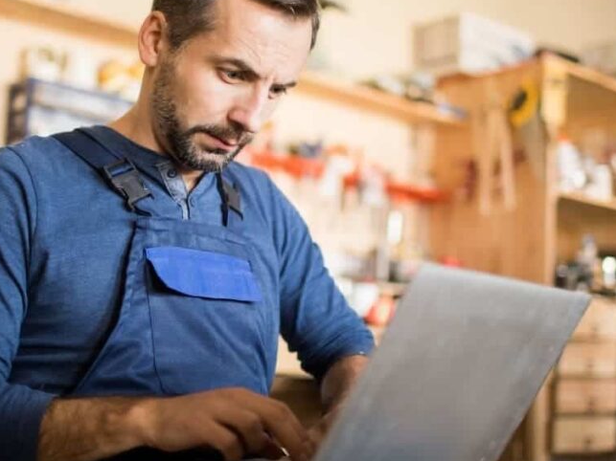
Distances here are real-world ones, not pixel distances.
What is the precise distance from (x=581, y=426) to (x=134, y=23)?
2.02 m

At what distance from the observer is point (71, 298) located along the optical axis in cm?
110

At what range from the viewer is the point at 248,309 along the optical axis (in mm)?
1245

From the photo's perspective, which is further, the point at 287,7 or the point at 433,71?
the point at 433,71

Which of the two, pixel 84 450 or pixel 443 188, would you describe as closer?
pixel 84 450

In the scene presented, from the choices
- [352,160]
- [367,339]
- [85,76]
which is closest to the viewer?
[367,339]

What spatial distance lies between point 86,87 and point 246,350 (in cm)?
153

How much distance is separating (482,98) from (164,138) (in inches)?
101

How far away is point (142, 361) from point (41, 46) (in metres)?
1.74

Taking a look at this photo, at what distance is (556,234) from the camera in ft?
13.3

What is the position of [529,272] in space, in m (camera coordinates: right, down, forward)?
(0.82, 0.15, 3.39)

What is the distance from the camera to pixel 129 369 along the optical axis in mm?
1091

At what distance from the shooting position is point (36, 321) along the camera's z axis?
1.09 m

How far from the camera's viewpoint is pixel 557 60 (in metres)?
3.50

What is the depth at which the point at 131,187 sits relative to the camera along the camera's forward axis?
118cm

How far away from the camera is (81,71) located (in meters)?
2.56

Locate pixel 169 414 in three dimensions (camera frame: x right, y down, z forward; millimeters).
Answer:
(-142, 189, 917)

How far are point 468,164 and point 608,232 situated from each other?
0.83 m

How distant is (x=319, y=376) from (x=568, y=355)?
76.4 inches

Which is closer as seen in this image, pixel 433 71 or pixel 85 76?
pixel 85 76

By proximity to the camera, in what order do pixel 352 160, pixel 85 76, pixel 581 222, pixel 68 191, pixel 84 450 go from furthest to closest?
pixel 581 222
pixel 352 160
pixel 85 76
pixel 68 191
pixel 84 450

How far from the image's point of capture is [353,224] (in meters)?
3.43

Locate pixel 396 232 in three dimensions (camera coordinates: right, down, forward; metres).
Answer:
(0.35, 0.01, 3.57)
